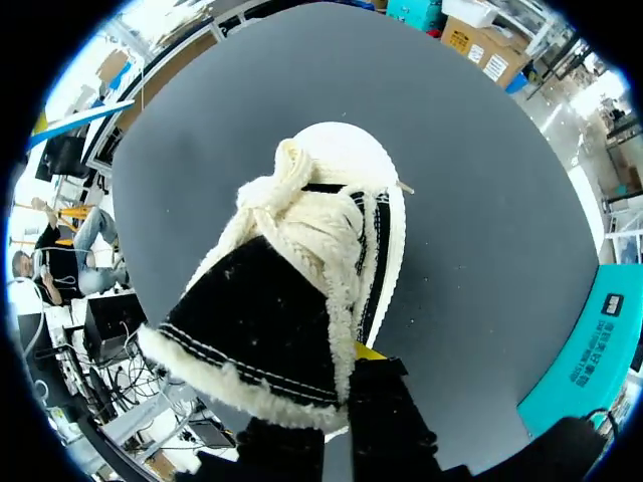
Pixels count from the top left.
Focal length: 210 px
Along the camera's viewing axis, the surface at x=485, y=305 is 18.4 centimetres out.
The surface at x=485, y=166 appears at a camera distance of 19.0 centimetres.
The range from the camera to the surface at x=248, y=116 is 21.2 centimetres.
